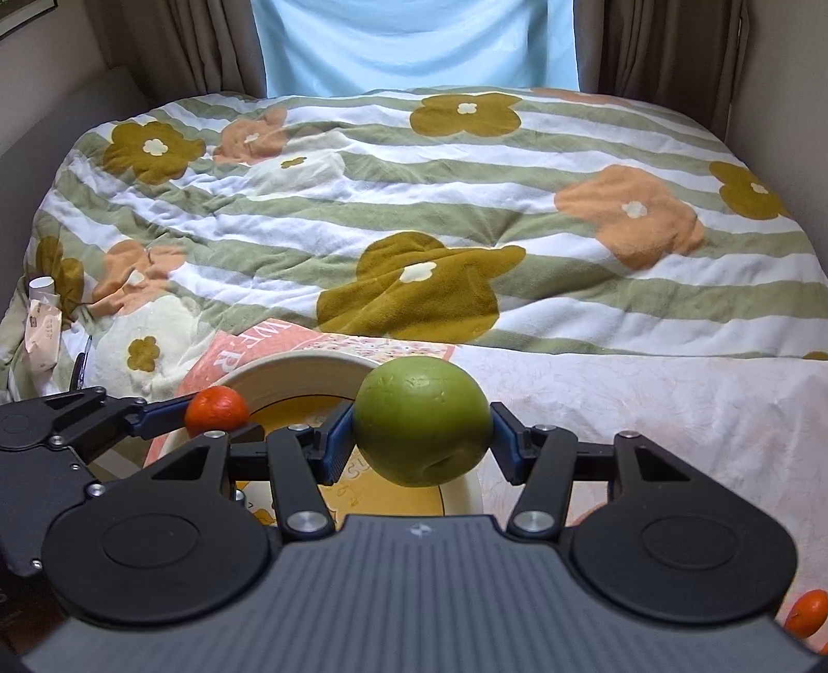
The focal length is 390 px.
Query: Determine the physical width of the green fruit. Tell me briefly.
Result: The green fruit measures 1.8in across.
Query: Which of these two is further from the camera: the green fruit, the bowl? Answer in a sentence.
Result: Out of the green fruit and the bowl, the one further from the camera is the bowl.
